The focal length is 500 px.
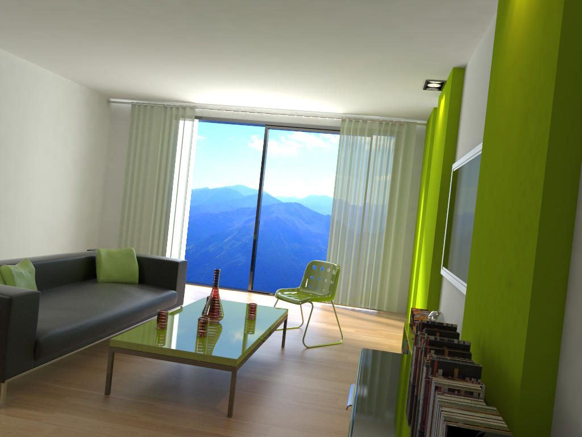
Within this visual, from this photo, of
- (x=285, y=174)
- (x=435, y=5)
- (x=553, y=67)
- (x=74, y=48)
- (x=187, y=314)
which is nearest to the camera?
(x=553, y=67)

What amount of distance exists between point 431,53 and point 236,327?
2.68 metres

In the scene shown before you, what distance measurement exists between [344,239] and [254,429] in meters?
4.33

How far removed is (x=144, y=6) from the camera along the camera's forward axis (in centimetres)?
375

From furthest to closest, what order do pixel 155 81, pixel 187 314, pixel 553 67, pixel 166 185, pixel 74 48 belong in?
1. pixel 166 185
2. pixel 155 81
3. pixel 74 48
4. pixel 187 314
5. pixel 553 67

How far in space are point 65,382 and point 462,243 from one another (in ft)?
8.99

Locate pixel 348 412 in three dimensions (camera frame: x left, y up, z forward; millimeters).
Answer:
(-364, -1237, 3212)

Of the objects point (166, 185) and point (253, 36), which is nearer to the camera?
point (253, 36)

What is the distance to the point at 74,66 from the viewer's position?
5.82 meters

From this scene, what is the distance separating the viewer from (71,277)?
4.55m

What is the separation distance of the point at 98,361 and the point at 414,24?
3315mm

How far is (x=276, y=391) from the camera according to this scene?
3.46m

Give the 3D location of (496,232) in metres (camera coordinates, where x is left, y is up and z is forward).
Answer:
(-0.86, -0.06, 2.12)

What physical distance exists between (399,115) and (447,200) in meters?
2.51

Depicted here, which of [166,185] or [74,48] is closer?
[74,48]

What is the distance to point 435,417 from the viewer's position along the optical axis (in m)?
1.38

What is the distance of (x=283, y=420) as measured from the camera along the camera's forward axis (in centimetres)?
299

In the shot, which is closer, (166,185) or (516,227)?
(516,227)

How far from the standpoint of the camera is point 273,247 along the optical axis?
13.5 metres

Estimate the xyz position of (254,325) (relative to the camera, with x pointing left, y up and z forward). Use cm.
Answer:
(27, -81, 384)

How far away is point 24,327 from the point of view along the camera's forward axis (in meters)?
2.87

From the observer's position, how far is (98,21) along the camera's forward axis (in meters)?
4.18

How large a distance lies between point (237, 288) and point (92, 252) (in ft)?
9.29
